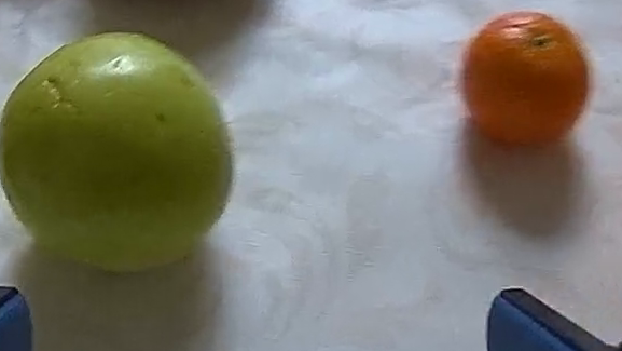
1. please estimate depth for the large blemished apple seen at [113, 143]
Roughly 16.2 cm from the viewpoint.
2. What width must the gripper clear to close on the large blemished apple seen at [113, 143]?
roughly 5.1 cm
